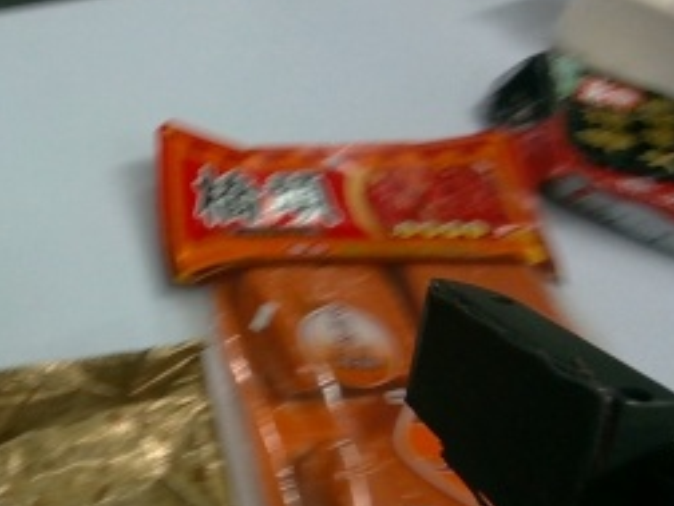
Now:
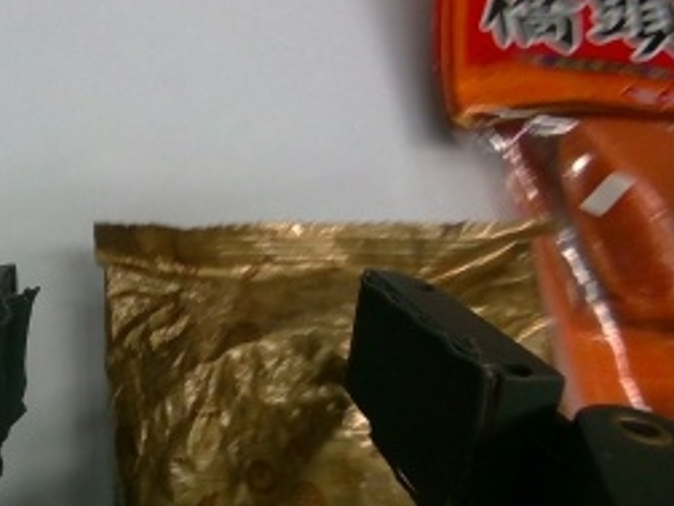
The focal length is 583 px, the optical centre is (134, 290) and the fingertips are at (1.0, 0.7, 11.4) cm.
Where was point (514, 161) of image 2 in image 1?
[221, 303]
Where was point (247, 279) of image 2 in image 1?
[23, 404]
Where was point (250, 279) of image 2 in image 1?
[25, 404]
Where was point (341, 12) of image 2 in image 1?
[105, 214]
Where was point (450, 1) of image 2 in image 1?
[170, 202]
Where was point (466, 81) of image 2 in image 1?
[184, 252]
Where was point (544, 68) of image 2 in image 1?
[236, 238]
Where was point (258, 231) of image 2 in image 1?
[26, 370]
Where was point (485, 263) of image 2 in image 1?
[173, 372]
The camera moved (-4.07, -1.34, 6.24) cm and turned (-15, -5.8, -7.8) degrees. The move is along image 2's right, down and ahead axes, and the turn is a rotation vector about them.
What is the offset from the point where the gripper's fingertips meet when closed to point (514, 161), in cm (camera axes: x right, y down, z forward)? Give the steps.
Same point in image 1: (221, 303)
Lens distortion: small
Corrected for the turn = (221, 303) rotated by (15, 5.8, 7.8) degrees = (294, 163)
Shift in x = 294 - 514 = -220 px
Pixels from centre = 294 - 134 = 160 px
Depth = (focal length × move right - pixels from centre × move ahead) / shift = (583 × (-4.07) - 160 × 6.24) / (-220) = (-2372.81 - 998.4) / (-220) = -3371.21 / (-220) = 15.3 cm
Right of the camera = (x - centre x) × depth / focal length = (514 - 134) × 15.3 / 583 = 10.0 cm
Down from the camera = (y - centre y) × depth / focal length = (161 - 290) × 15.3 / 583 = -3.4 cm
From the fingertips = (right, down, depth) - fingertips = (10.0, -3.4, 15.3) - (1.0, 0.7, 11.4) = (9.0, -4.1, 3.9) cm
Between the fingers? no
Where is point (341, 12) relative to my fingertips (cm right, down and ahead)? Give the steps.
Same point in image 1: (105, 214)
Lens distortion: small
Corrected for the turn = (105, 214) rotated by (15, 5.8, 7.8) degrees = (187, 50)
Shift in x = 187 - 341 = -154 px
Pixels from centre = 187 - 134 = 53 px
Depth = (focal length × move right - pixels from centre × move ahead) / shift = (583 × (-4.07) - 53 × 6.24) / (-154) = (-2372.81 - 330.72) / (-154) = -2703.53 / (-154) = 17.6 cm
Right of the camera = (x - centre x) × depth / focal length = (341 - 134) × 17.6 / 583 = 6.2 cm
Down from the camera = (y - centre y) × depth / focal length = (12 - 290) × 17.6 / 583 = -8.4 cm
From the fingertips = (right, down, depth) - fingertips = (6.2, -8.4, 17.6) - (1.0, 0.7, 11.4) = (5.2, -9.1, 6.2) cm
Between the fingers? no
